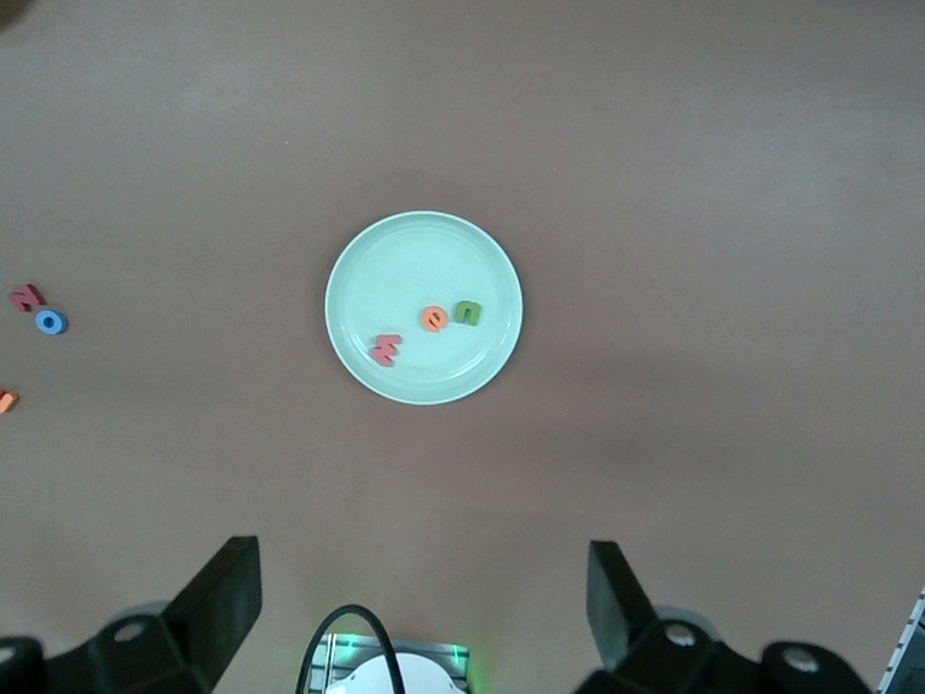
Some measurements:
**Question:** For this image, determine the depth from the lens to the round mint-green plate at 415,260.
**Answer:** 569 millimetres

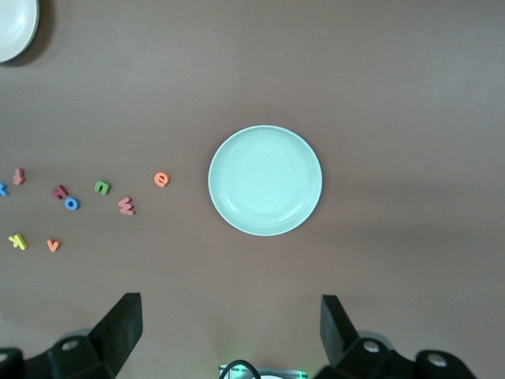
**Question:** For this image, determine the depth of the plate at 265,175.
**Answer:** 551 millimetres

